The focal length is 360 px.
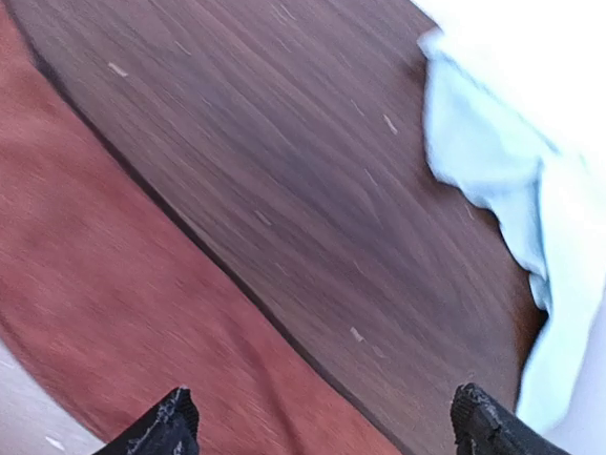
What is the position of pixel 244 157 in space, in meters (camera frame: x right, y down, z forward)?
(-0.041, -0.049, 0.244)

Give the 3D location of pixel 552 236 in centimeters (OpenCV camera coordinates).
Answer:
(25.2, 1.1, 29.9)

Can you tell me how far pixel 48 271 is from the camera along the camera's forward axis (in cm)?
18.9

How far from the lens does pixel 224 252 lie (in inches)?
9.05

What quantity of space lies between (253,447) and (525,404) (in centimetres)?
26.6

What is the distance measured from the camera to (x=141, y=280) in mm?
211

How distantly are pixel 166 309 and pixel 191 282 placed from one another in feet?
0.080

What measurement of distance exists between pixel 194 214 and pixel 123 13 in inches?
7.23

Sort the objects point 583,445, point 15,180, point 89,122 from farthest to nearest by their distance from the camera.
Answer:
point 583,445, point 89,122, point 15,180

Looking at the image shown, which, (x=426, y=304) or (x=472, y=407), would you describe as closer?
(x=472, y=407)

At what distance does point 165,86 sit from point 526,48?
1.123 ft

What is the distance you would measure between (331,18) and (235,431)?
0.344 m

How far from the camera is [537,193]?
0.309 meters

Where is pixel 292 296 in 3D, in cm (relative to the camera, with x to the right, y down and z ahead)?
(-0.7, 4.7, 23.8)

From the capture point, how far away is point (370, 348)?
0.814 ft

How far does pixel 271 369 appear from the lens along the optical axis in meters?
0.226

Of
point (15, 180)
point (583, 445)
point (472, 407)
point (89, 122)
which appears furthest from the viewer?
point (583, 445)

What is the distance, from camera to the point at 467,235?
0.290 meters

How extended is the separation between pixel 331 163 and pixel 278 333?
12.8 centimetres

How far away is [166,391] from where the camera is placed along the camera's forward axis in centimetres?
20.3

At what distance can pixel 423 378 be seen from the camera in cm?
25.7

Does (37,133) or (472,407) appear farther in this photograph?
(37,133)

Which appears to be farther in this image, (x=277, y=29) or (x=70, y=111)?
(x=277, y=29)
